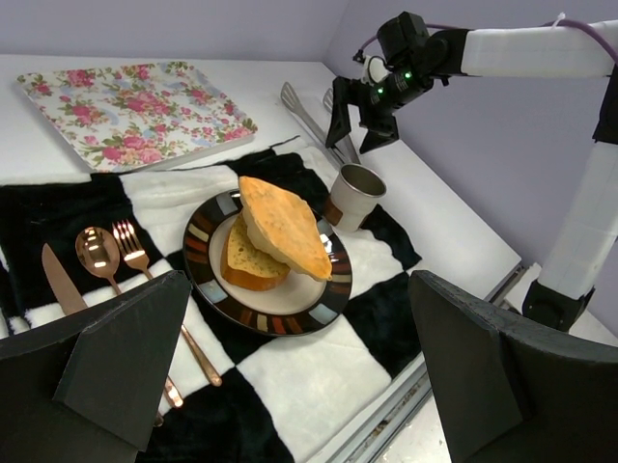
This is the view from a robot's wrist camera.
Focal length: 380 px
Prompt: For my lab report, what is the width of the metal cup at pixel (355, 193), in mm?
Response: 70 millimeters

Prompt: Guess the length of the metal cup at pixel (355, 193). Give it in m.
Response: 0.104 meters

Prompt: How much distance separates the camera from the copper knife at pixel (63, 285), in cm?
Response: 36.0 centimeters

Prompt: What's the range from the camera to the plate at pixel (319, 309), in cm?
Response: 46.3 centimeters

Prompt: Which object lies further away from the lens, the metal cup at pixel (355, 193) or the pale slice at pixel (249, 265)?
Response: The metal cup

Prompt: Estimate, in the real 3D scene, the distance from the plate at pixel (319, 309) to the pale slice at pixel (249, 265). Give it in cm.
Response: 10.0 centimeters

